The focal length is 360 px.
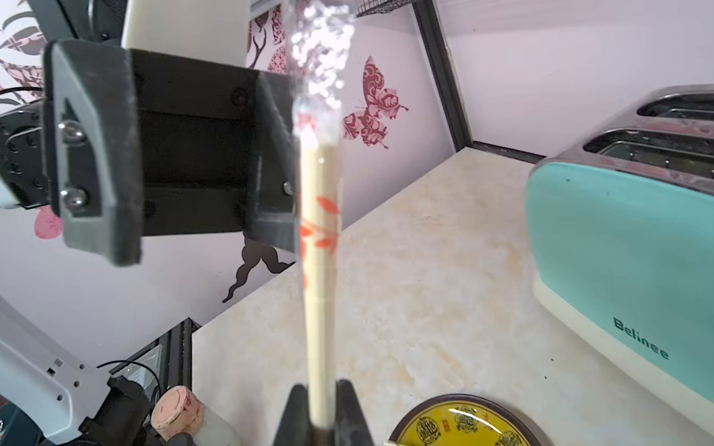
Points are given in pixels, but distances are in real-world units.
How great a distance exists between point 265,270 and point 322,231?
2.509 ft

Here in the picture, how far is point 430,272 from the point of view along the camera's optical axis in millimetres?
575

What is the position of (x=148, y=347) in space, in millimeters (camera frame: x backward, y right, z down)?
(-723, -437, 240)

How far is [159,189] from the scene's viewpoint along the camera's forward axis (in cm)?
13.4

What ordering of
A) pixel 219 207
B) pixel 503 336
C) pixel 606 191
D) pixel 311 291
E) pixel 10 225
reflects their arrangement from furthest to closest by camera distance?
pixel 10 225, pixel 503 336, pixel 606 191, pixel 219 207, pixel 311 291

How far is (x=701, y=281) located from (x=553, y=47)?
44.7cm

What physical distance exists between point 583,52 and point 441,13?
0.302 meters

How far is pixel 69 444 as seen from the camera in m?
0.368

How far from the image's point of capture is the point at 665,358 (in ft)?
1.043

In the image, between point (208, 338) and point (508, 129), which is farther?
point (508, 129)

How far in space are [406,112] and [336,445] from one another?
799 mm

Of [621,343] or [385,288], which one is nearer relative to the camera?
[621,343]

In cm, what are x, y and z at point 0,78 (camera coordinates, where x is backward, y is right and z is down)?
(-49.0, -55.1, -20.8)

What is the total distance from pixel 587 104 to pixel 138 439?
765 mm

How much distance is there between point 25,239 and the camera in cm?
57.9

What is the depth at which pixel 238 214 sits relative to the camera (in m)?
0.156

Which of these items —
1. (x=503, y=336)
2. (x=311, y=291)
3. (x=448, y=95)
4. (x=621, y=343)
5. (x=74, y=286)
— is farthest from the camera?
(x=448, y=95)

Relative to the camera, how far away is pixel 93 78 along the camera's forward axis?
92 mm

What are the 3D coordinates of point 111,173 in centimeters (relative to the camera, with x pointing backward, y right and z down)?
(-7.3, -5.4, -1.0)

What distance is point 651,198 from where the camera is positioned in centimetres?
26.6

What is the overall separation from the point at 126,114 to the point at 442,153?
0.854m

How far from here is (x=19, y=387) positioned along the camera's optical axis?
33.2cm

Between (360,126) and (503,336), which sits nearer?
(503,336)
